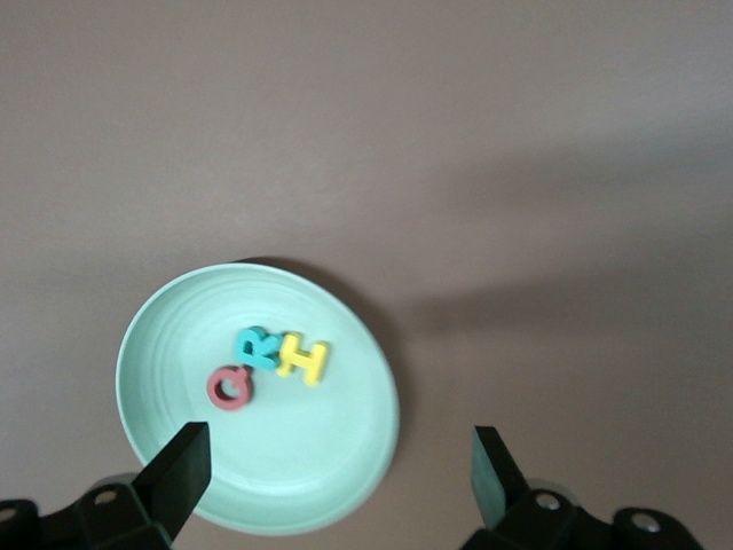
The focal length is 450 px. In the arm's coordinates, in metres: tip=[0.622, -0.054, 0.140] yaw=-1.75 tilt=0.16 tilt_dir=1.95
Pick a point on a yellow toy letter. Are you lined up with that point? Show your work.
Yellow toy letter: pixel (293, 358)
Where the gripper would land: (383, 334)
Gap right in the picture ~ -0.061 m
Gap up in the picture ~ -0.015 m
Picture right, in the arm's axes = (cos(yaw), sin(yaw)) = (cos(-1.75), sin(-1.75)) = (-0.178, -0.984)
Picture up, in the arm's axes = (-sin(yaw), cos(yaw)) = (0.984, -0.178)
Move = gap right * picture right + gap up * picture up = -0.061 * (-0.178, -0.984) + (-0.015) * (0.984, -0.178) = (-0.004, 0.063) m
Target = tip + move = (0.622, -0.054) + (-0.004, 0.063) = (0.618, 0.009) m
Distance to move = sqrt((-0.004)**2 + 0.063**2) = 0.063 m
Lined up (within 0.02 m)? 0.063 >= 0.02, so no
